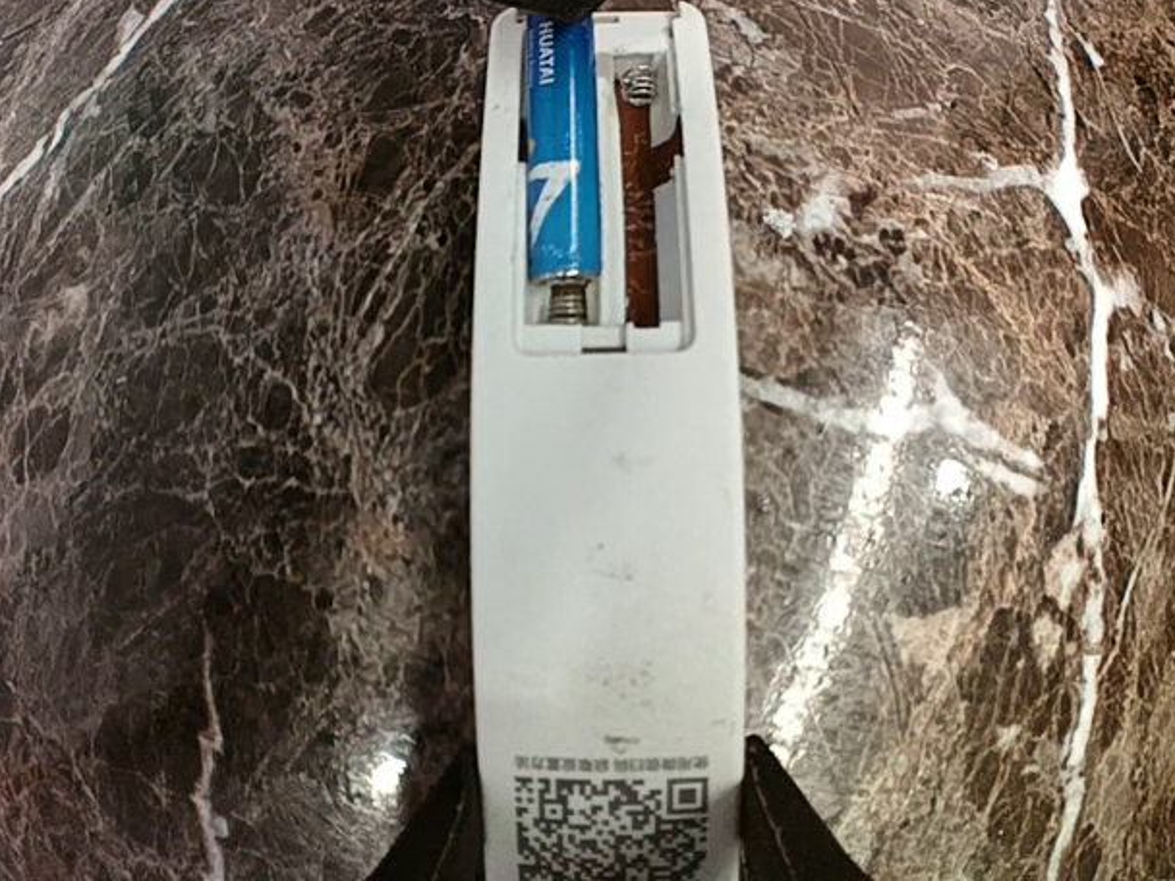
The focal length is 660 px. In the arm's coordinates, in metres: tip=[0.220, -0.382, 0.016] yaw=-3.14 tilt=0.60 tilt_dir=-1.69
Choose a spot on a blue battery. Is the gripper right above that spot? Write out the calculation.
Blue battery: pixel (563, 128)
Where the gripper would land: (609, 762)
Gap right in the image: about -0.006 m
Gap up in the image: about 0.093 m
Image right, in the arm's axes = (cos(yaw), sin(yaw)) = (cos(-3.14), sin(-3.14)) = (-1.000, -0.002)
Image up, in the arm's axes = (-sin(yaw), cos(yaw)) = (0.002, -1.000)
Move = gap right * image right + gap up * image up = -0.006 * (-1.000, -0.002) + 0.093 * (0.002, -1.000) = (0.006, -0.093) m
New position = tip + move = (0.220, -0.382) + (0.006, -0.093) = (0.226, -0.475) m
Length of the move = sqrt(0.006^2 + (-0.093)^2) = 0.093 m
Lined up (within 0.02 m)? 0.093 >= 0.02, so no
